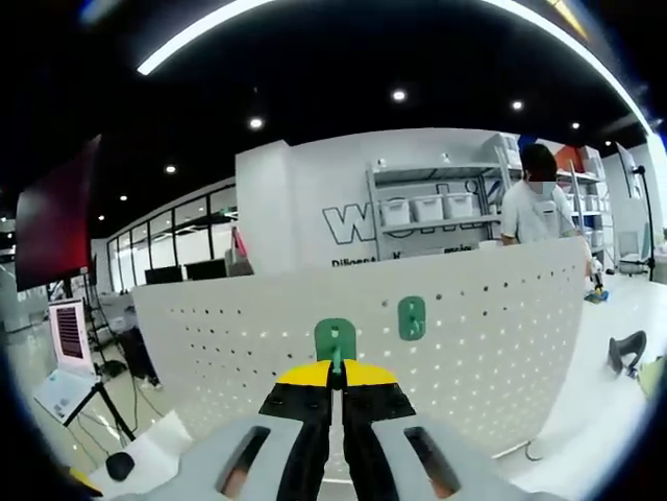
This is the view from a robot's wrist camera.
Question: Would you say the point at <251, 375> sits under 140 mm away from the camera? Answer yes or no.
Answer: No

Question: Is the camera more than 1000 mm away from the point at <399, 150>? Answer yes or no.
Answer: Yes

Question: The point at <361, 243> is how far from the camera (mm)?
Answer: Its depth is about 2608 mm.

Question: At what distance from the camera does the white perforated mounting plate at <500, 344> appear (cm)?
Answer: Roughly 17.8 cm from the viewpoint.

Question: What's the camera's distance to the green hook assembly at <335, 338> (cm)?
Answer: I'd estimate 12.5 cm.

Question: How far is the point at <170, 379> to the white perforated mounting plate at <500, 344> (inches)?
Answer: Best guess: 19.8 in.

